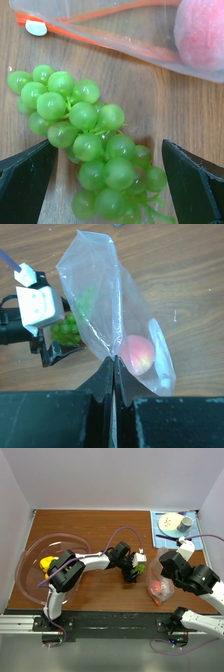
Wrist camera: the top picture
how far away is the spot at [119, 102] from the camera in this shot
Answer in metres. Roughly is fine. Approximately 0.16 metres.
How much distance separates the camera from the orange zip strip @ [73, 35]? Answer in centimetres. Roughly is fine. Approximately 16 centimetres.
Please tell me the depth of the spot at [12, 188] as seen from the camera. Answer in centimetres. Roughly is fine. Approximately 9 centimetres.
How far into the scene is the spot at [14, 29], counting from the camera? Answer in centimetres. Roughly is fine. Approximately 15 centimetres.
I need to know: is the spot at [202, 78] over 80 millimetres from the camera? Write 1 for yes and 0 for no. 1
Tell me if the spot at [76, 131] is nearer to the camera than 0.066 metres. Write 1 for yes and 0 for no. 0
